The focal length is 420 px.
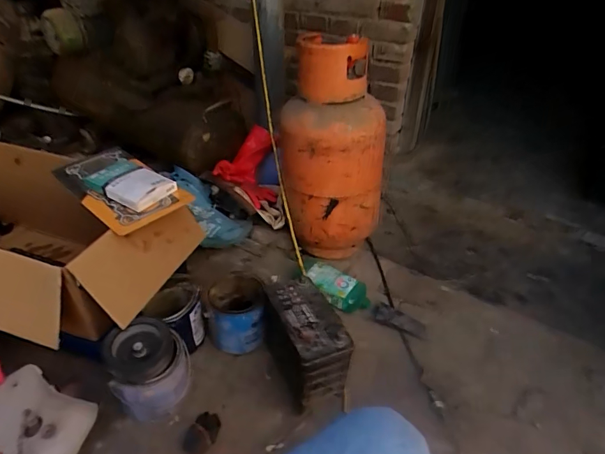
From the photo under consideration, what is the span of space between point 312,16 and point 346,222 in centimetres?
90.2

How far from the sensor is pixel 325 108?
1.132 m

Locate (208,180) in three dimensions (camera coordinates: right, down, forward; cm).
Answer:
(-33.6, -16.7, 149.5)

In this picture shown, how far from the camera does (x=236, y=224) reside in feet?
4.602

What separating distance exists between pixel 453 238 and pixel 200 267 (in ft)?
2.858

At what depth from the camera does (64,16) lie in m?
1.671

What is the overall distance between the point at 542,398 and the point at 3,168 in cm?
164.9

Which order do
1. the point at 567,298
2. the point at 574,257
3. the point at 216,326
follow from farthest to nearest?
the point at 574,257, the point at 567,298, the point at 216,326

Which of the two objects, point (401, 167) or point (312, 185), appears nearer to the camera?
point (312, 185)

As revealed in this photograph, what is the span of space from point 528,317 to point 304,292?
67.6cm

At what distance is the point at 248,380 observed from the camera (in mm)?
1034

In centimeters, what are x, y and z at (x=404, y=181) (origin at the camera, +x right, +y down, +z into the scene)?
(40.6, -18.2, 167.2)

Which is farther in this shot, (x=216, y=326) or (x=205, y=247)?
(x=205, y=247)

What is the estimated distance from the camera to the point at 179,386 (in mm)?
927

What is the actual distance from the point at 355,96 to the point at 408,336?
2.250 ft

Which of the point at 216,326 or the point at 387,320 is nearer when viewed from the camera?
the point at 216,326

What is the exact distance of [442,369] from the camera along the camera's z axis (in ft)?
3.318

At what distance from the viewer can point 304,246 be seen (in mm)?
1418

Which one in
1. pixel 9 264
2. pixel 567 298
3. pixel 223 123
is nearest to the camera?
pixel 9 264

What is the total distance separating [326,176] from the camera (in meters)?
1.183

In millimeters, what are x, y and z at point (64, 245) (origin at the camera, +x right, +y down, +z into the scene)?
(-830, 63, 1459)

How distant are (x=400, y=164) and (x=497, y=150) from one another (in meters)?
0.478

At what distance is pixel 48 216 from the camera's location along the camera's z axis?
142.6 centimetres
